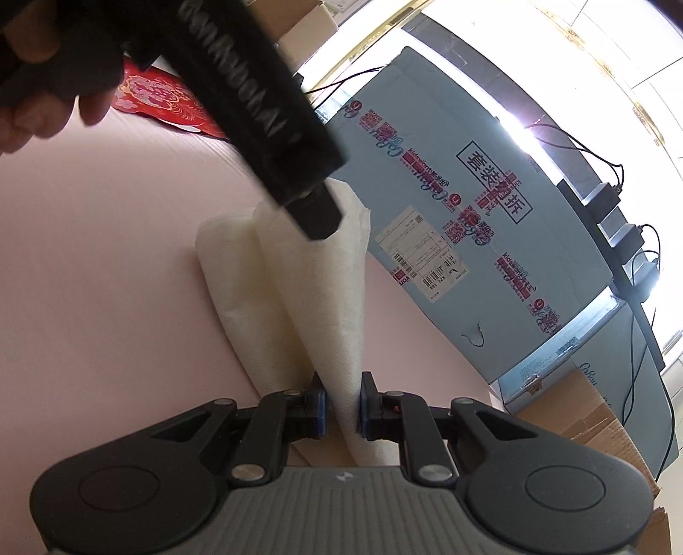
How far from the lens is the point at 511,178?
0.381 meters

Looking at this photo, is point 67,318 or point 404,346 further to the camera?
point 404,346

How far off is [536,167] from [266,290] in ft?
1.392

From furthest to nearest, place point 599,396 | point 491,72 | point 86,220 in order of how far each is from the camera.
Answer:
point 491,72
point 599,396
point 86,220

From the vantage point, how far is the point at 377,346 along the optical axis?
0.911 feet

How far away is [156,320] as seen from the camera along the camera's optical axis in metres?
0.127

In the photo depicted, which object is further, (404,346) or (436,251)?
(436,251)

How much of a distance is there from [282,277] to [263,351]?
35 mm

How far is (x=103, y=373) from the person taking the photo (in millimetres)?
91

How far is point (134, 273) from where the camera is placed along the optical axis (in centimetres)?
13.3

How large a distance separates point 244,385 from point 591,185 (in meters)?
3.922

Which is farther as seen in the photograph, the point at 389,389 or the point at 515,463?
the point at 389,389

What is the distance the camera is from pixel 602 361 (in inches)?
15.56

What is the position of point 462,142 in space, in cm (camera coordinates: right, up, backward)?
(16.8, 22.5, -38.6)

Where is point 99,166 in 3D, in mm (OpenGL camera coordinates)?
(-161, 91, -152)

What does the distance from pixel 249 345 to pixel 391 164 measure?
0.372 metres

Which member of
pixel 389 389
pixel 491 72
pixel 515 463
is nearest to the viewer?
pixel 515 463

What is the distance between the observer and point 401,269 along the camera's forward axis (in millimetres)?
461

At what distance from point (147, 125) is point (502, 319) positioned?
0.516 m

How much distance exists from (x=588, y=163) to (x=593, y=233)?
345.9cm

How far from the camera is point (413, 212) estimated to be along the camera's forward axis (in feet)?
1.421

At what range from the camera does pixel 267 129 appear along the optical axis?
54 mm

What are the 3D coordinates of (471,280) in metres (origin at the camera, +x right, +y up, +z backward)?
(0.186, 0.034, -0.436)
